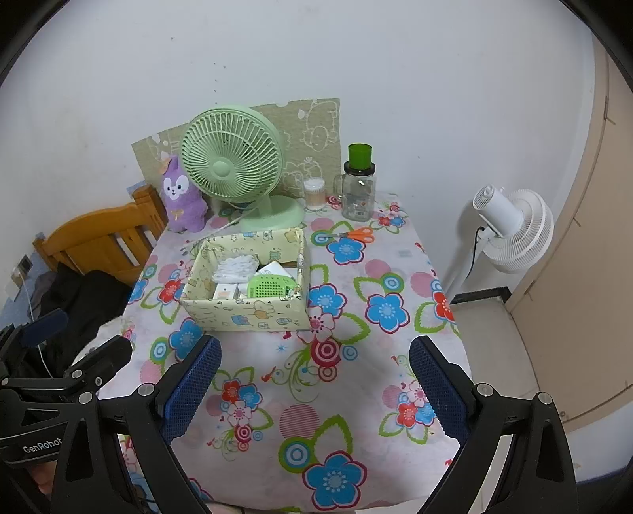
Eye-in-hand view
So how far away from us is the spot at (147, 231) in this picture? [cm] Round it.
73 cm

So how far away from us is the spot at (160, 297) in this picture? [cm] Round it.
48 cm

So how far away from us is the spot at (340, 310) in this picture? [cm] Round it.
43 cm

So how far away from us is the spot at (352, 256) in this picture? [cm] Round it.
51 cm

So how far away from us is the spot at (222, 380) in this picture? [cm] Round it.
35 cm

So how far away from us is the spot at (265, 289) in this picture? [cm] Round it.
41 cm

